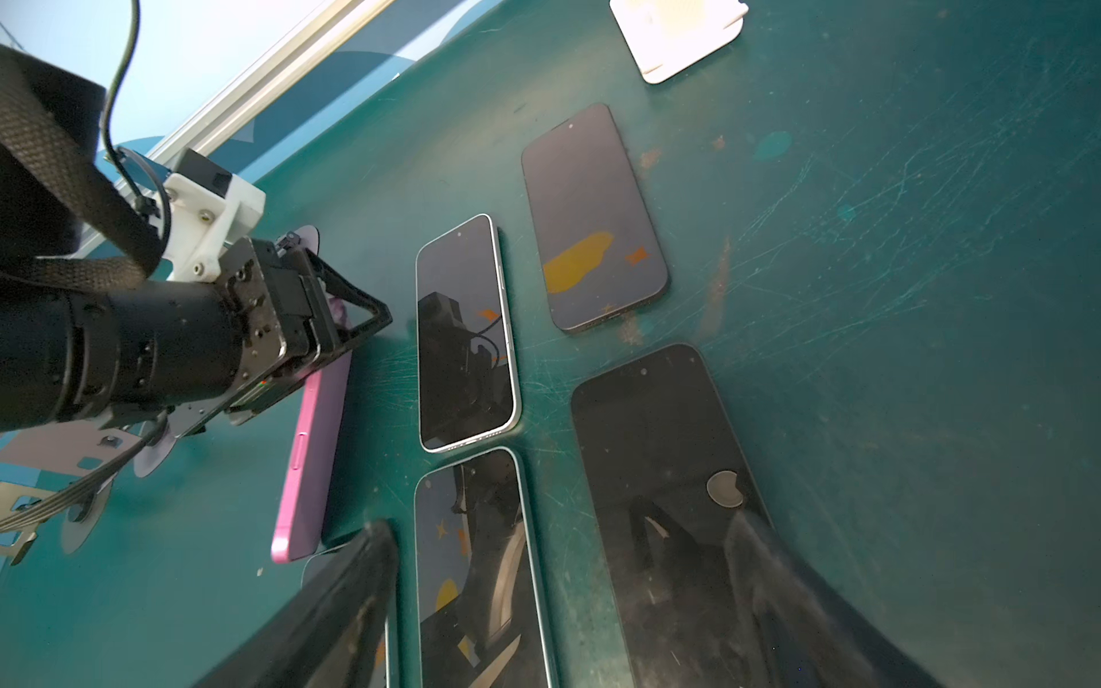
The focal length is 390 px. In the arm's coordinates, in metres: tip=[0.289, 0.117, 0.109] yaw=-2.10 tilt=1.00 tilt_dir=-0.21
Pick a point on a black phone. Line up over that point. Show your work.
Black phone: at (605, 273)
Going straight down, the gripper lands at: (643, 527)
Gap right in the picture: about -0.008 m
Gap up in the picture: about 0.123 m
Picture right, in the arm's axes = (cos(yaw), sin(yaw)) = (cos(-2.10), sin(-2.10)) = (-0.505, -0.863)
Picture up, in the arm's axes = (-sin(yaw), cos(yaw)) = (0.863, -0.505)
Move = gap right * picture right + gap up * picture up = -0.008 * (-0.505, -0.863) + 0.123 * (0.863, -0.505) = (0.110, -0.055) m
Goal = tip + move = (0.289, 0.117) + (0.110, -0.055) = (0.399, 0.062) m
Length of the move = sqrt(0.110^2 + (-0.055)^2) = 0.123 m
Lined up already (within 0.02 m)? 0.123 >= 0.02, so no
